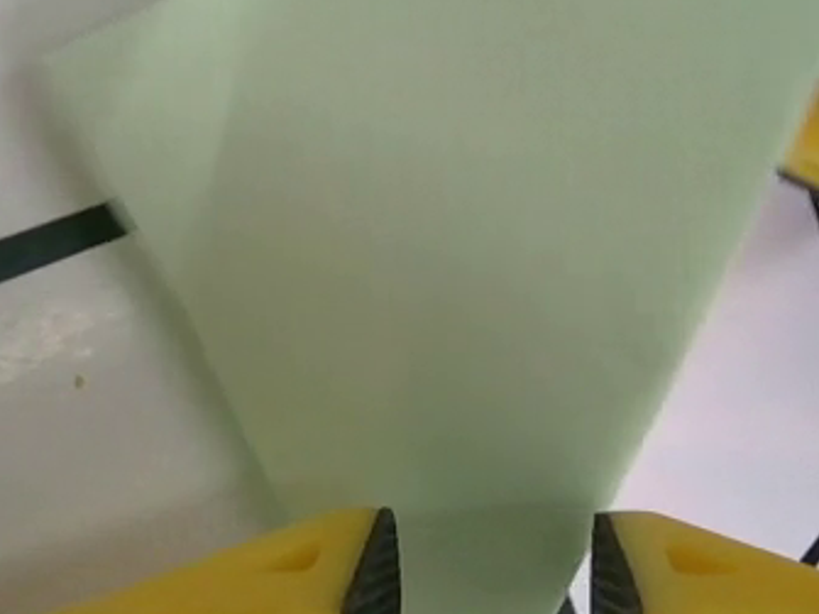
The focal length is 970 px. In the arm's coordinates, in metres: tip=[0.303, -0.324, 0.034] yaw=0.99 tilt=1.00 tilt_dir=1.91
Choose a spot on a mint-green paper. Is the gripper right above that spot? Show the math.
Mint-green paper: at (441, 157)
Where the gripper would land: (436, 548)
Error right in the picture ≈ -0.012 m
Error up in the picture ≈ 0.036 m
Picture right, in the arm's axes = (cos(yaw), sin(yaw)) = (cos(0.99), sin(0.99)) = (0.549, 0.836)
Picture up, in the arm's axes = (-sin(yaw), cos(yaw)) = (-0.836, 0.549)
Move = error right × picture right + error up × picture up = -0.012 × (0.549, 0.836) + 0.036 × (-0.836, 0.549) = (-0.037, 0.010) m
Goal = tip + move = (0.303, -0.324) + (-0.037, 0.010) = (0.266, -0.314) m
Distance to move = √((-0.037)² + 0.010²) = 0.038 m
Lined up (within 0.02 m)? 0.038 ≥ 0.02, so no
